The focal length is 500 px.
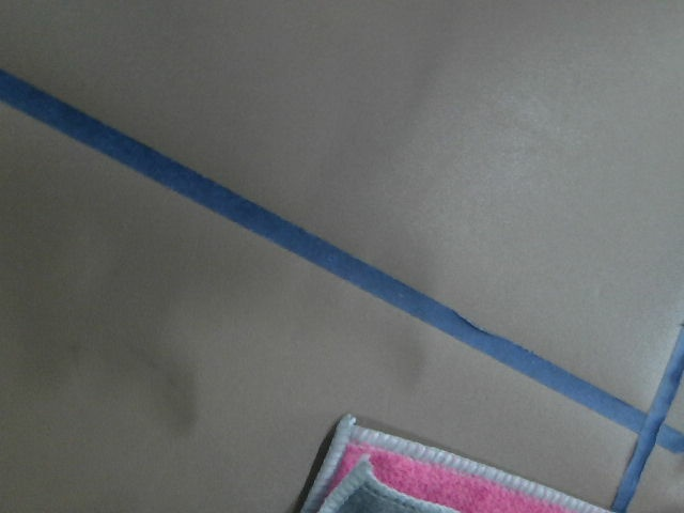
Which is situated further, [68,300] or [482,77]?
[482,77]

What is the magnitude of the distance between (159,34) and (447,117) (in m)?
0.12

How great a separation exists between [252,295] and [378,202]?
0.06 metres

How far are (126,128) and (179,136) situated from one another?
0.060 ft

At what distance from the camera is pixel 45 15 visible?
6.87 inches

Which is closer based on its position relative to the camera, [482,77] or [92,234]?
[92,234]

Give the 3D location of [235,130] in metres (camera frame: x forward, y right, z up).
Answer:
(0.189, -0.040, 0.049)

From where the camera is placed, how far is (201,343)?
18.5 centimetres

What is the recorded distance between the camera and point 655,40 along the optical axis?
0.23 metres

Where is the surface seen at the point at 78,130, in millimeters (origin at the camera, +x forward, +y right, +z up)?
(176, -94, 46)

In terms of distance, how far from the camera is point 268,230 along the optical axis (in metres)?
0.19

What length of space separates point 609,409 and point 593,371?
0.065ft

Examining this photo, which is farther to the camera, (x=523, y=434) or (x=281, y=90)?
(x=523, y=434)

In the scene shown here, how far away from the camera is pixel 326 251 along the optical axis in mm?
196

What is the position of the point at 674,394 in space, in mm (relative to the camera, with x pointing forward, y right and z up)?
(234, 157, -64)

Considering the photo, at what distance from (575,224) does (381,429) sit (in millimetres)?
124

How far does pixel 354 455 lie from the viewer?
0.639ft

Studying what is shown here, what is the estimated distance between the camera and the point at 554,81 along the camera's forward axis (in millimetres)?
221

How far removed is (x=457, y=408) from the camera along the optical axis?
8.19 inches

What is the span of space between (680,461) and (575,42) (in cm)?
20.2

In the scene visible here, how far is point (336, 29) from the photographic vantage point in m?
0.20
